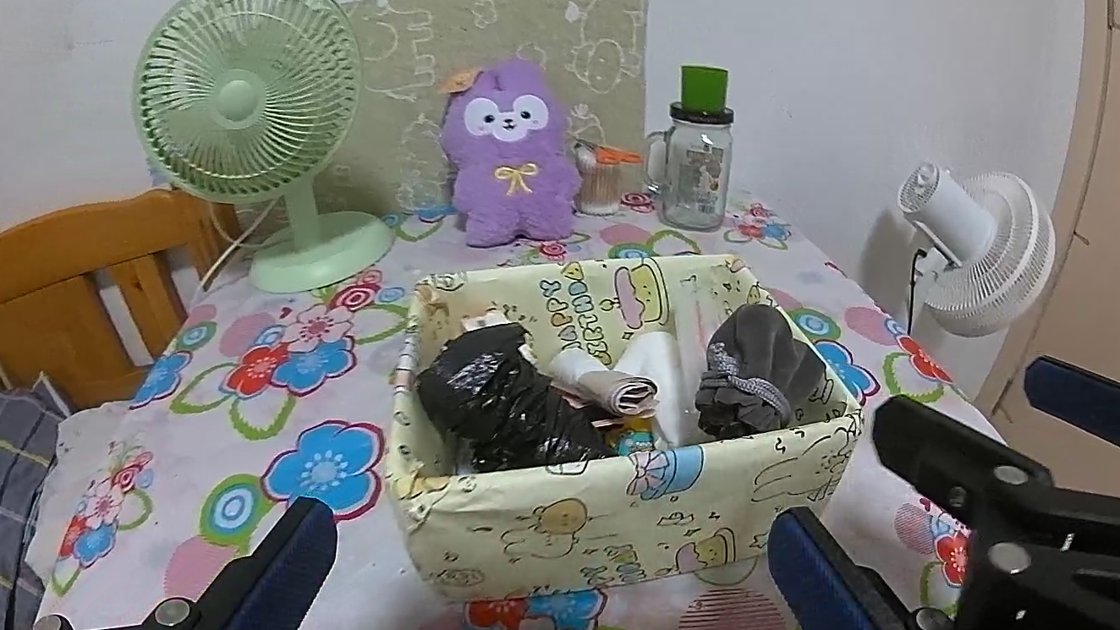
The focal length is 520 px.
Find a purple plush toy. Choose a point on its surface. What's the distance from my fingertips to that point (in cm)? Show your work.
Where the fingertips would meet: at (548, 490), depth: about 13.1 cm
Purple plush toy: at (518, 181), depth: about 51.9 cm
Forward = object depth - fingertip depth = 51.9 - 13.1 = 38.8 cm
Right of the fingertips: about -3.2 cm
Down from the fingertips: about -21.4 cm
Straight-line distance = sqrt(forward^2 + right^2 + down^2) = sqrt(38.8^2 + (-3.2)^2 + (-21.4)^2) = 44.4 cm
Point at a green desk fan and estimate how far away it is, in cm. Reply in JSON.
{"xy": [249, 73], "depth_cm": 32.3}
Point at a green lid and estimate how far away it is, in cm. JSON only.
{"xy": [701, 81], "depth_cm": 48.1}
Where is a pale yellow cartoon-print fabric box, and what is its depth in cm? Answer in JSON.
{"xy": [650, 512], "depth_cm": 19.4}
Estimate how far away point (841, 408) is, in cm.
20.2
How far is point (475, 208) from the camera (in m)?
0.529
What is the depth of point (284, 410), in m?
0.350
